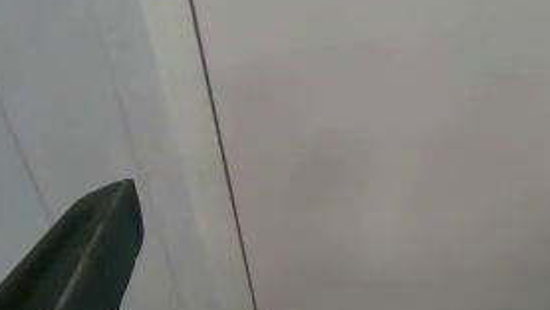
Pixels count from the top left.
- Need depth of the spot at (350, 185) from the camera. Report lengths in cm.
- 55.9 centimeters.
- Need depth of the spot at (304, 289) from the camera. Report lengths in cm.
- 62.6 centimeters.
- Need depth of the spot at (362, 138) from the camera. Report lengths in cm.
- 53.4 centimeters.
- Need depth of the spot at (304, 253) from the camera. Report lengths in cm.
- 60.1 centimeters.
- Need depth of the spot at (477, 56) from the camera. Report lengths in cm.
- 49.2 centimeters.
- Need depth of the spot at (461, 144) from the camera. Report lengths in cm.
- 53.3 centimeters.
